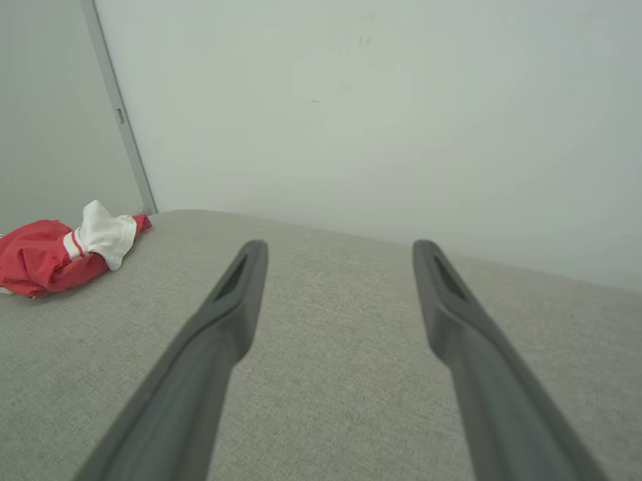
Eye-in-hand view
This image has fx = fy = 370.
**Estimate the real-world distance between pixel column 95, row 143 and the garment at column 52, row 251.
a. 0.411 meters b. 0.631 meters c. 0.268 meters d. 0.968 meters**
b.

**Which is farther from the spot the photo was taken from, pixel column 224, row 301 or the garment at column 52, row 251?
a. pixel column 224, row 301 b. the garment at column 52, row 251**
b.

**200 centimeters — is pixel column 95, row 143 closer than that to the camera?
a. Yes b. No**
a.

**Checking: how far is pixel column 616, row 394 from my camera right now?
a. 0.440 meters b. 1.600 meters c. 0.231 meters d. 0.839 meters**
c.

